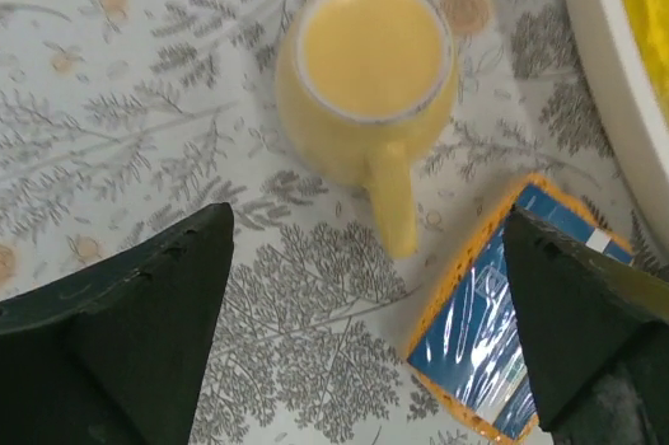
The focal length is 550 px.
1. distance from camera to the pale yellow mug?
19.0 cm
